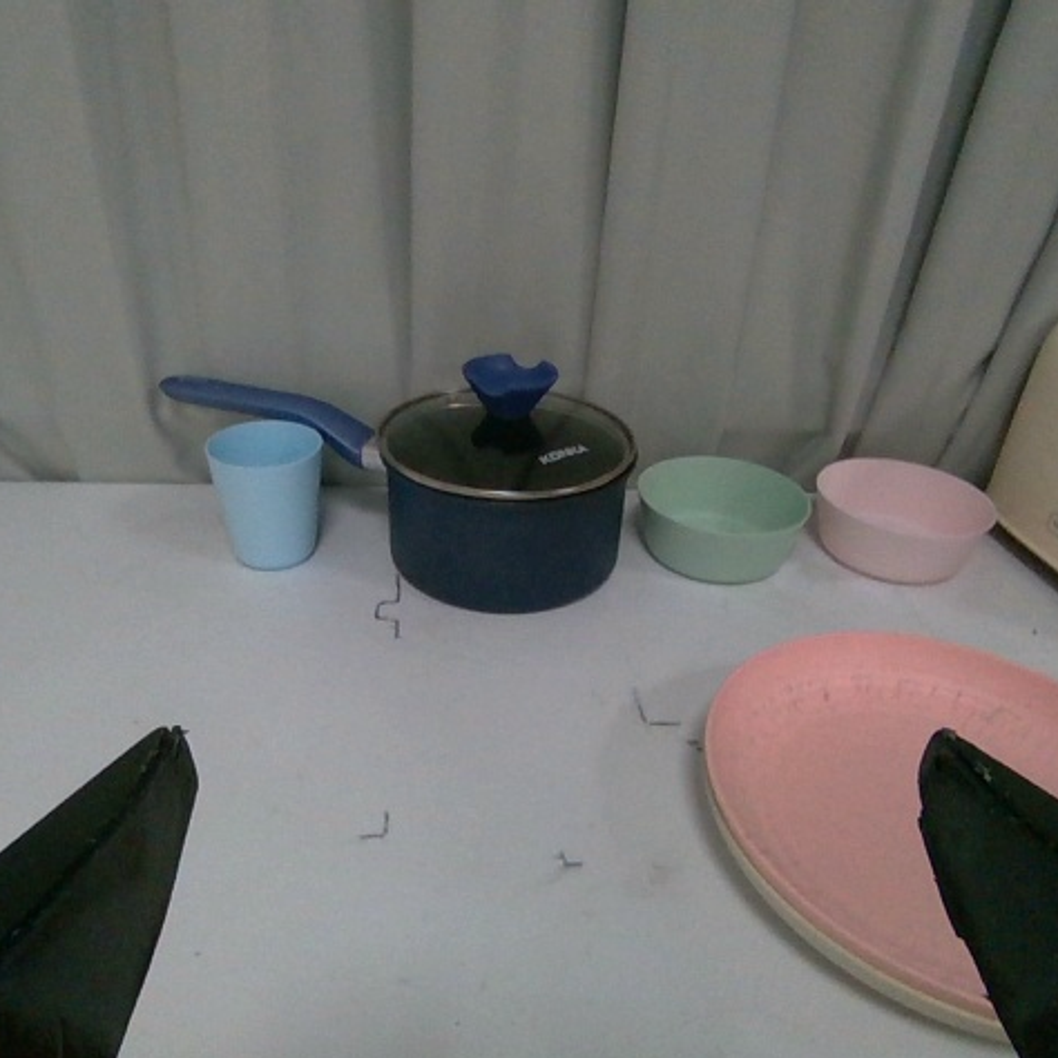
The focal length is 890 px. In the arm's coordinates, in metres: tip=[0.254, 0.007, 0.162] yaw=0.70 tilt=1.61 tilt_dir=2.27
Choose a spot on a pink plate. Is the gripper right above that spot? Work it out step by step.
Pink plate: at (822, 726)
Going straight down, the gripper lands: below the image
Gap right in the image ≈ 0.193 m
Gap up in the image ≈ 0.291 m
Image right, in the arm's axes = (cos(yaw), sin(yaw)) = (cos(0.70), sin(0.70)) = (0.765, 0.644)
Image up, in the arm's axes = (-sin(yaw), cos(yaw)) = (-0.644, 0.765)
Move = gap right × image right + gap up × image up = 0.193 × (0.765, 0.644) + 0.291 × (-0.644, 0.765) = (-0.040, 0.347) m
New position = tip + move = (0.254, 0.007) + (-0.040, 0.347) = (0.214, 0.354) m
Distance to move = √((-0.040)² + 0.347²) = 0.349 m
Lined up (within 0.02 m)? 0.349 ≥ 0.02, so no
